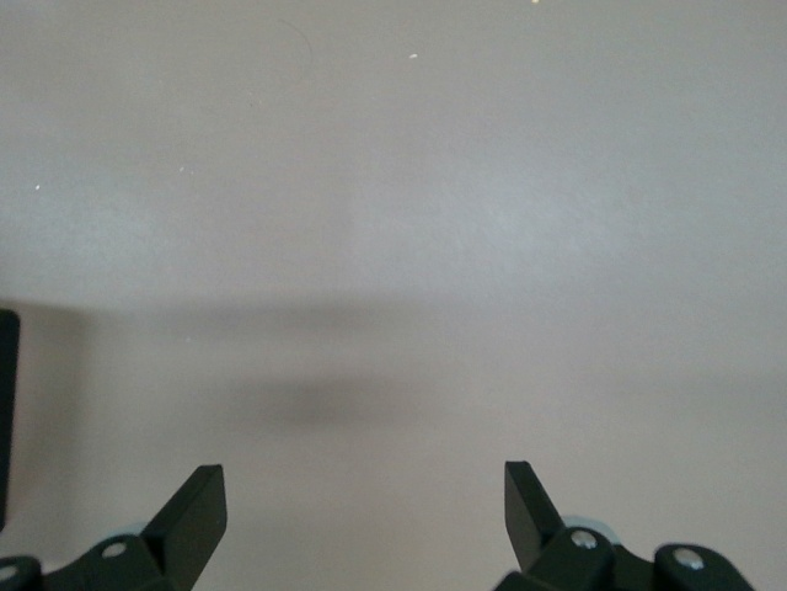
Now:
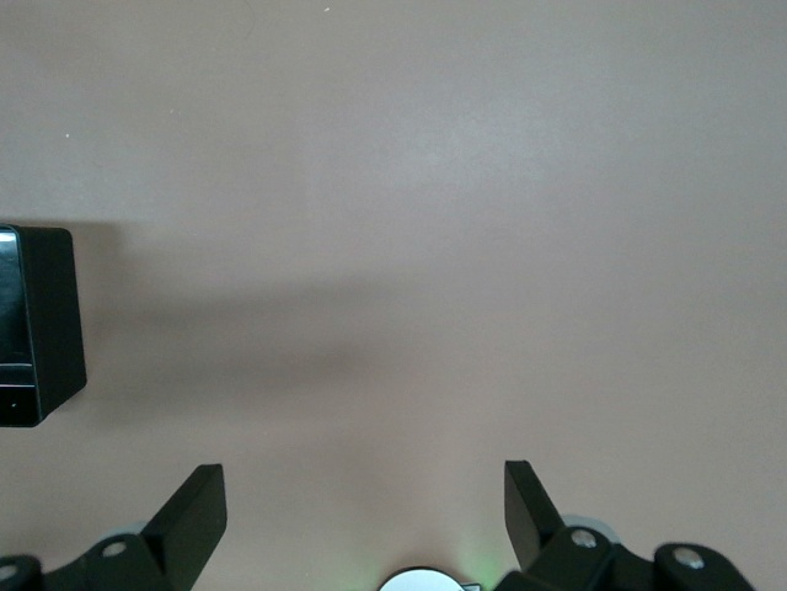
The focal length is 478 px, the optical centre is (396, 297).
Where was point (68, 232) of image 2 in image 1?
[15, 314]
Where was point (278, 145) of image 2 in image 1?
[321, 232]
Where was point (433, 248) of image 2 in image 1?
[525, 399]
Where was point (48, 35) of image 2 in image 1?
[35, 55]
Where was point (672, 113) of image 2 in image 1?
out of view
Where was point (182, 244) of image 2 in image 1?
[169, 350]
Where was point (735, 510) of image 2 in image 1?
out of view
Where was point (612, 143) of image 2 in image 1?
out of view
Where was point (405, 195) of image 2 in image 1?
[493, 320]
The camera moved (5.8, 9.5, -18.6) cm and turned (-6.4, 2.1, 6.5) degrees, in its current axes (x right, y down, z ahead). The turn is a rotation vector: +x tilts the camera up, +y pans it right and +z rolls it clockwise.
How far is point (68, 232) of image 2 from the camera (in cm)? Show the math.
Match in image 1: (15, 314)
Lens distortion: small
Corrected for the turn = (15, 314) rotated by (6.4, -2.1, -6.5) degrees = (-12, 306)
Disparity in x = -12 - 68 = -80 px
Pixels from centre = -12 - 396 = -408 px
Depth = (focal length × move right - pixels from centre × move ahead) / disparity = (478 × 5.8 - (-408) × (-18.6)) / (-80) = (2772.4 - 7588.8) / (-80) = -4816.4 / (-80) = 60.2 cm
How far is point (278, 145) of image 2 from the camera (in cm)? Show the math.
Match in image 1: (321, 232)
Lens distortion: small
Corrected for the turn = (321, 232) rotated by (6.4, -2.1, -6.5) degrees = (291, 186)
Disparity in y = 186 - 145 = 41 px
Pixels from centre = 186 - 297 = -111 px
Depth = (focal length × move down - pixels from centre × move ahead) / disparity = (478 × 9.5 - (-111) × (-18.6)) / 41 = (4541 - 2064.6) / 41 = 2476.4 / 41 = 60.4 cm
